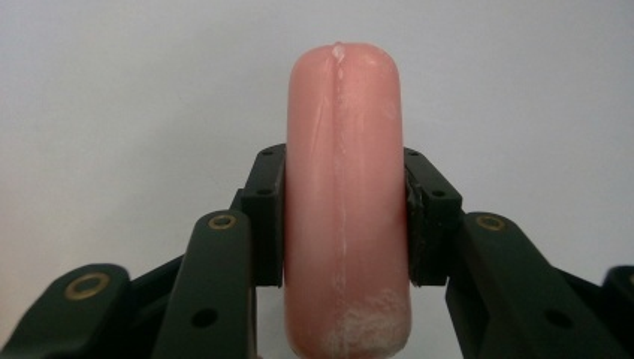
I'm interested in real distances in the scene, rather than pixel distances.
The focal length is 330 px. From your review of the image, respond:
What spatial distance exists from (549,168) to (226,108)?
0.180 metres

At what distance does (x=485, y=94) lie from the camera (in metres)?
0.187

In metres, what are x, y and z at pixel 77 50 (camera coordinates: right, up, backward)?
(-0.131, 0.071, -0.175)

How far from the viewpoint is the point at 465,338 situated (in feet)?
0.225

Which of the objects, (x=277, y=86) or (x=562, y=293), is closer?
(x=562, y=293)

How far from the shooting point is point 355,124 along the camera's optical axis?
0.234ft

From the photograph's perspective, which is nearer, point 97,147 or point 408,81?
point 97,147

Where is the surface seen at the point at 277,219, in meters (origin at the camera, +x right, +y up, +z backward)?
(-0.009, -0.009, -0.077)

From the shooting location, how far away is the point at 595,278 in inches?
6.46

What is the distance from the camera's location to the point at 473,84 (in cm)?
18.8

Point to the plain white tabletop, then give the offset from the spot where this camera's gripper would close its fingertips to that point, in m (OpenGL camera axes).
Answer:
[118,105], offset (-0.108, 0.034, -0.061)

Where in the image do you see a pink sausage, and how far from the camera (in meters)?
(344,202), 0.070 meters

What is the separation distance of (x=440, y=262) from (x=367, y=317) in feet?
0.080

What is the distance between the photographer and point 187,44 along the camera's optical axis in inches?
7.14

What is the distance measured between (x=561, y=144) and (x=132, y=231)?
23.2cm

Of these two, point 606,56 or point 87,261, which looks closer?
point 87,261

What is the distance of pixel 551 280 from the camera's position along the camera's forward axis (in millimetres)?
55

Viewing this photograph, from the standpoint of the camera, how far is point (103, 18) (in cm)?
18.1

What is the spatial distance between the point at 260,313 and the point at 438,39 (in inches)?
7.14
